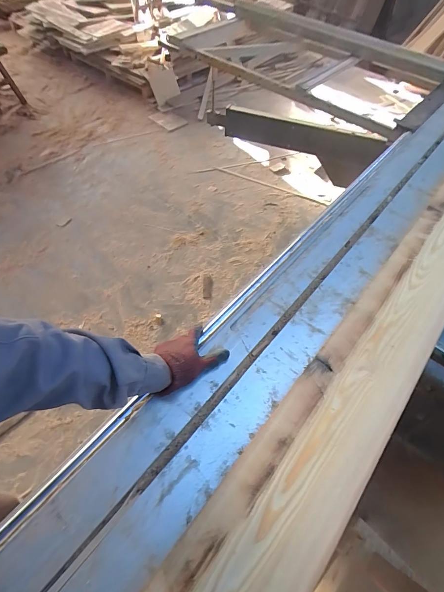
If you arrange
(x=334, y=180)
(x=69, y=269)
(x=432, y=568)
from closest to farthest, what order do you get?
(x=432, y=568) < (x=69, y=269) < (x=334, y=180)

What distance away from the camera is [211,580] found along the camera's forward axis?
0.377 m

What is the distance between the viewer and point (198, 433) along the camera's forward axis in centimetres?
52.7

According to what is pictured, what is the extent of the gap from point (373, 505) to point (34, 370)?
3.806ft

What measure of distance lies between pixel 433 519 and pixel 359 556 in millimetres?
562

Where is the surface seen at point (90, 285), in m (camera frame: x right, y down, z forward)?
(-0.750, -0.057, 1.731)

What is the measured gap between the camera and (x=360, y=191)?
38.26 inches

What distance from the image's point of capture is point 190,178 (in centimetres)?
227.6

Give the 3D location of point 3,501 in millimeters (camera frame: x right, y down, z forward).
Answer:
(-464, 437, 619)

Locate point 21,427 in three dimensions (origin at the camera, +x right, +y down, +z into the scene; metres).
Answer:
(-0.849, 0.559, 1.257)

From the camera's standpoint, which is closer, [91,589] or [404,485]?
[91,589]

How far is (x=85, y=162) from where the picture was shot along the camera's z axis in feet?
7.673

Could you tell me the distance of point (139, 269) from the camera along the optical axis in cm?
181.0

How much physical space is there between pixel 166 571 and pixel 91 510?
150 millimetres

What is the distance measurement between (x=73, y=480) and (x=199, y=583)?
242 millimetres

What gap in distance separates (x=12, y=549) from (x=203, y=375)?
15.05 inches

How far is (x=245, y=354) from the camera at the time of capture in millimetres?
623

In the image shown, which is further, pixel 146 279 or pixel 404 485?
pixel 146 279

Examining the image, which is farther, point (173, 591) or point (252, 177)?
point (252, 177)

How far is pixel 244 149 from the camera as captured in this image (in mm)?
2513

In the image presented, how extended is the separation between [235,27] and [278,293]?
2061 mm

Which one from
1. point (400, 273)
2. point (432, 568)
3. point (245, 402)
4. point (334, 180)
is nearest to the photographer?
point (245, 402)

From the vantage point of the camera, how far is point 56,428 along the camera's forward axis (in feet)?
4.145
